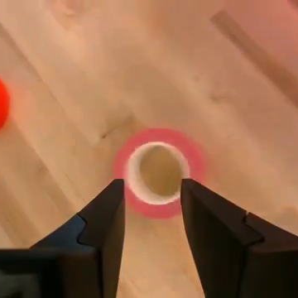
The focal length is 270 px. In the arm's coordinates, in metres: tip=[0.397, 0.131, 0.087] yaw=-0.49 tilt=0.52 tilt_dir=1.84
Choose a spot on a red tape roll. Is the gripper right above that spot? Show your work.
Red tape roll: at (155, 173)
Going straight down, the gripper lands at: (193, 175)
Offset right in the image ≈ -0.029 m
Offset up in the image ≈ 0.001 m
Image right, in the arm's axes = (cos(yaw), sin(yaw)) = (cos(-0.49), sin(-0.49)) = (0.882, -0.471)
Image up, in the arm's axes = (-sin(yaw), cos(yaw)) = (0.471, 0.882)
Move = offset right × image right + offset up × image up = -0.029 × (0.882, -0.471) + 0.001 × (0.471, 0.882) = (-0.025, 0.015) m
Goal = tip + move = (0.397, 0.131) + (-0.025, 0.015) = (0.372, 0.146) m
Length of the move = √((-0.025)² + 0.015²) = 0.029 m
Lined up (within 0.02 m)? 0.029 ≥ 0.02, so no
